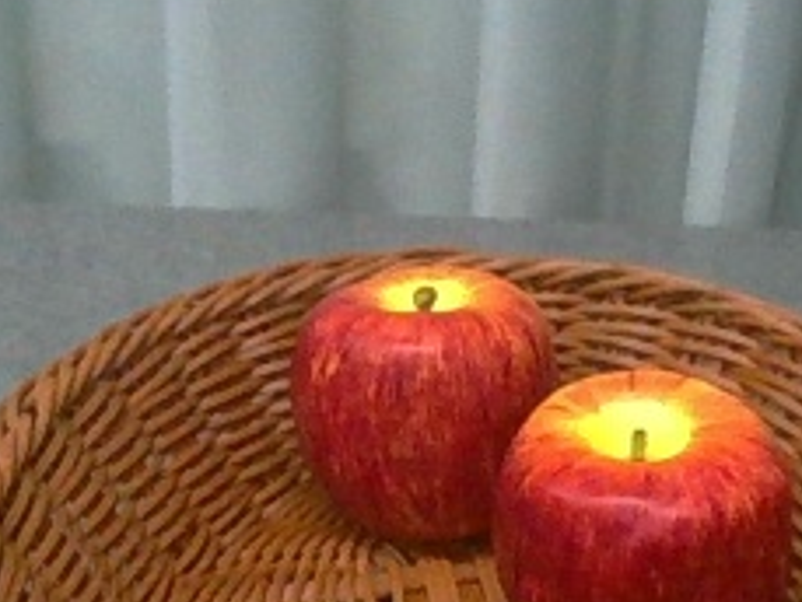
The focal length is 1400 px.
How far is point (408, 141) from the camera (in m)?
0.680
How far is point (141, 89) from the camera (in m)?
0.663
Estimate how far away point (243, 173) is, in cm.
66.3
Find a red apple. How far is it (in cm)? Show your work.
Location: (418, 362)
Edges: (423, 267), (423, 540)
Size in pixels = 540 - 267 = 273 px
Actual size ≈ 7.3 cm
Distance from the camera = focal length * actual size / size in pixels = 1400 * 7.3 / 273 = 37.4 cm
